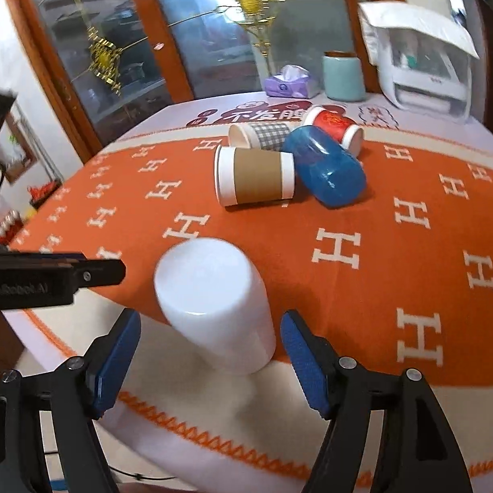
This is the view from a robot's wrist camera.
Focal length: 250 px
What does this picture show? A gripper reaches toward a white cup-like object on a table with an orange cloth patterned with the letter H, with several other cups and a tissue pack further back.
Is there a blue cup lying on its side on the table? Yes, there is.
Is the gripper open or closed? The gripper is open.
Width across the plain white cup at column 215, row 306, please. About 49 millimetres.
